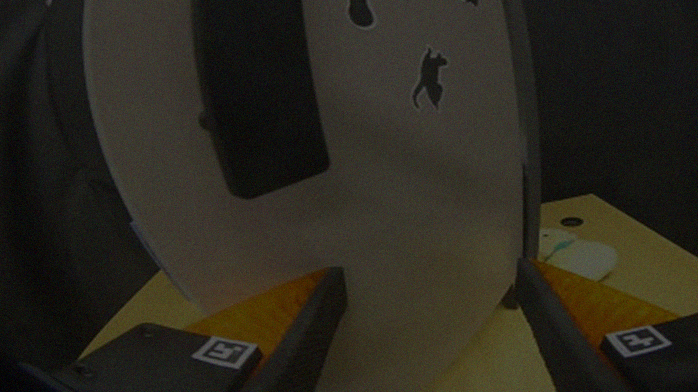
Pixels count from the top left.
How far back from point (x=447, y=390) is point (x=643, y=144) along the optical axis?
14.6 inches.

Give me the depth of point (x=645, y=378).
2.0 inches.

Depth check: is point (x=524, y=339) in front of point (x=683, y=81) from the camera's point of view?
Yep.

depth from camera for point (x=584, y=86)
30.2 inches.

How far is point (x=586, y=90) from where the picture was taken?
30.2 inches.

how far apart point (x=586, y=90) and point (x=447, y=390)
33.4 inches.

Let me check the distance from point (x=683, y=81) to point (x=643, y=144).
9.9 inches.

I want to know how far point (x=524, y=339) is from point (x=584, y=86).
28.8 inches.

